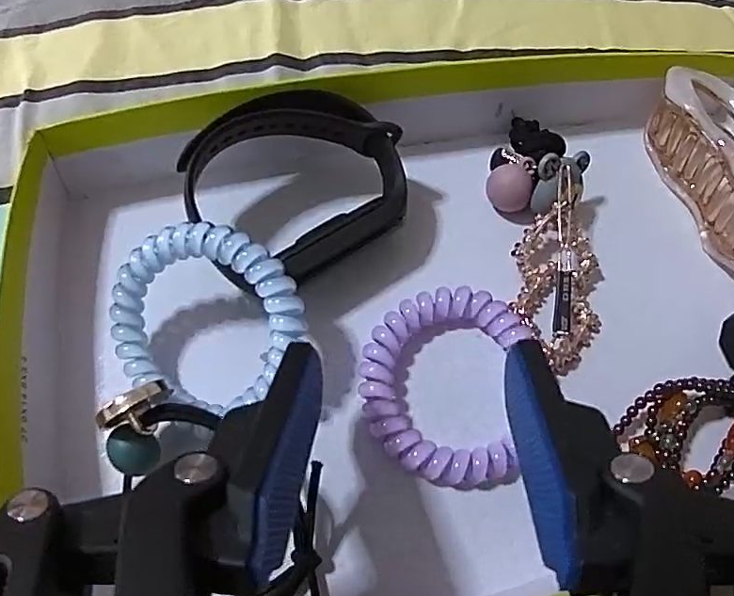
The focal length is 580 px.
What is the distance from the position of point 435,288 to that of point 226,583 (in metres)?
0.114

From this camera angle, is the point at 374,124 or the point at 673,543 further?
the point at 374,124

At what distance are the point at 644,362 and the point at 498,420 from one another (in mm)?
51

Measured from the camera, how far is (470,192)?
0.615ft

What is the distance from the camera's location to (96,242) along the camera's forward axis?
17.1 centimetres

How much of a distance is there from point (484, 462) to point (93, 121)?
0.147 meters

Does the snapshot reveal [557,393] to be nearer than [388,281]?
Yes

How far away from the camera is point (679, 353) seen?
0.163 metres

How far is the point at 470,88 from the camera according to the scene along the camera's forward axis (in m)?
0.181

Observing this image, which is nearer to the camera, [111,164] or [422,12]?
[111,164]

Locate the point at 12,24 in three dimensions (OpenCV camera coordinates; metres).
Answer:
(-0.182, -0.127, 0.226)

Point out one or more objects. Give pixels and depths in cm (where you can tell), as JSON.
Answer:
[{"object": "blue coil tie", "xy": [203, 305]}, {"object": "gold chain", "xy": [579, 285]}, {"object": "round table", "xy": [326, 13], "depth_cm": 23.5}, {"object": "black wristband", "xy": [307, 173], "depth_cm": 18.8}, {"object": "purple coil hair tie", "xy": [448, 390]}, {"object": "teal bead", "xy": [137, 446], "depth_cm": 12.7}]

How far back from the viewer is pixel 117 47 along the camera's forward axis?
0.218 m

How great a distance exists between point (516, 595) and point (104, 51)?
249 millimetres

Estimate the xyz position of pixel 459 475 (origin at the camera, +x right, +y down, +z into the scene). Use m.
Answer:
(0.023, 0.045, 0.141)

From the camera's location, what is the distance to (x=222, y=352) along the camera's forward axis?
15.7 centimetres

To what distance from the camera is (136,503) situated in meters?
0.074

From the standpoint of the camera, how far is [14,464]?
0.115 metres
